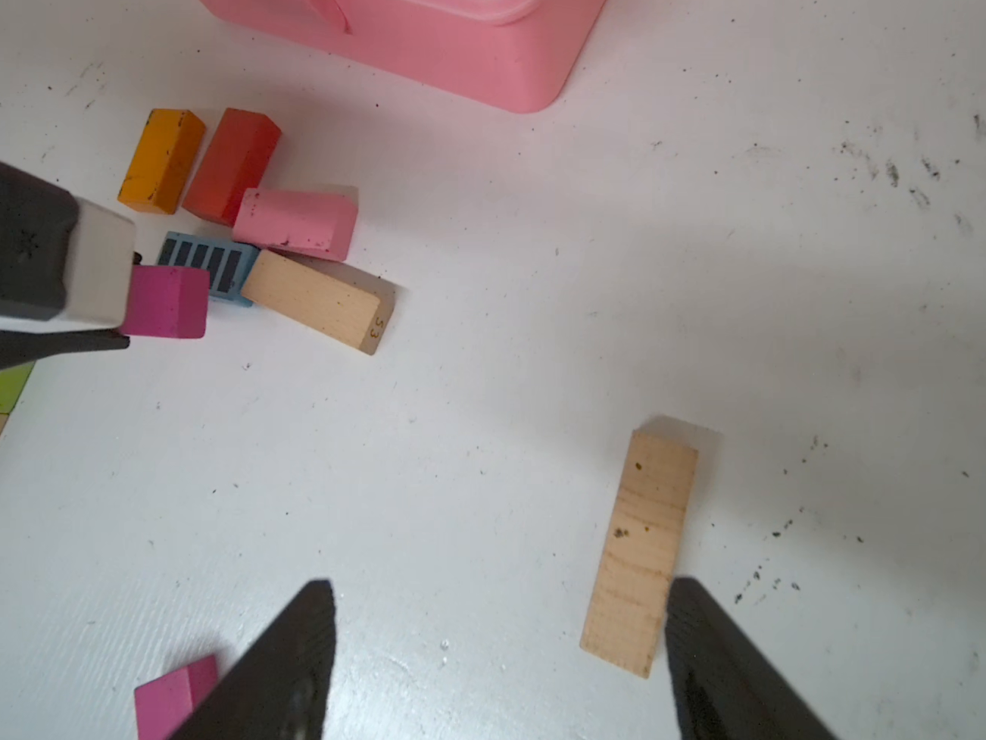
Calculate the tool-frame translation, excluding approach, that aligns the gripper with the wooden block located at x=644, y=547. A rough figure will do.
right 6 cm, down 7 cm
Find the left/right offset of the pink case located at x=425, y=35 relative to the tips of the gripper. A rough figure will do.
left 3 cm
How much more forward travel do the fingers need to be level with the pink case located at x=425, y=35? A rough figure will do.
approximately 20 cm
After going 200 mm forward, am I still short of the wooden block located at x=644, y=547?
no
